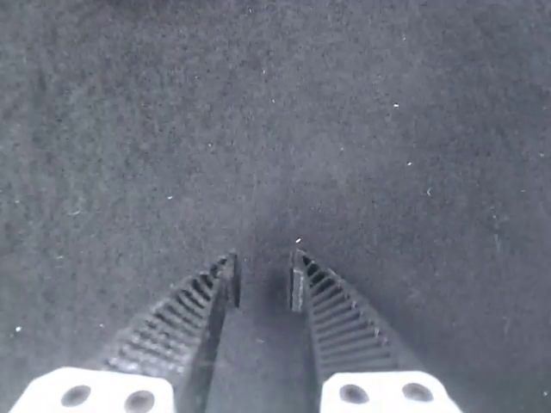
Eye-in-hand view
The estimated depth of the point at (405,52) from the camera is 14.1 centimeters.
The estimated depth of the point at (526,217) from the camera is 13.8 centimeters.
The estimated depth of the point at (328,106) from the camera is 14.2 centimeters.
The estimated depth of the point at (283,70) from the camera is 14.2 centimeters.
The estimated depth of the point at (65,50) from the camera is 14.5 centimeters.
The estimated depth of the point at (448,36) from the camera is 14.0 centimeters.
